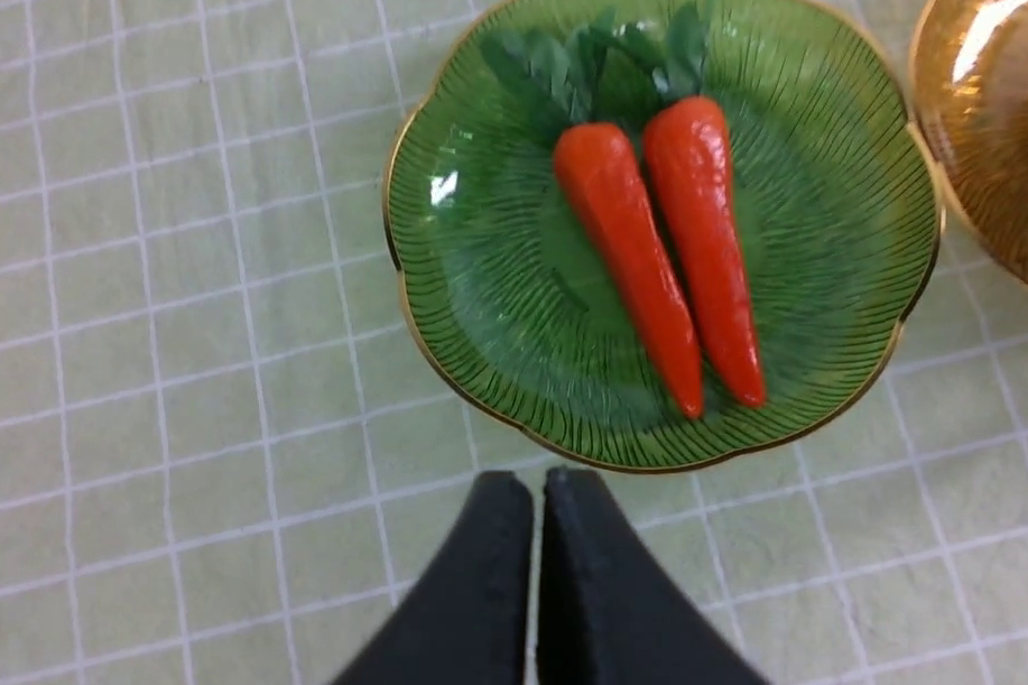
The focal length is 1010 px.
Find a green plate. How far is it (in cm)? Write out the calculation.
Location: (516, 316)
Endpoints: (427, 95), (898, 335)
Apparent size = sqrt((898 - 427)**2 + (335 - 95)**2) = 529 px
Real size ~ 23.8 cm
Distance = focal length * real size / apparent size = 1010 * 23.8 / 529 = 45.4 cm
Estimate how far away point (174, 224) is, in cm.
51.7
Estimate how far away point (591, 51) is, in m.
0.482
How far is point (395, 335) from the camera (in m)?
0.488
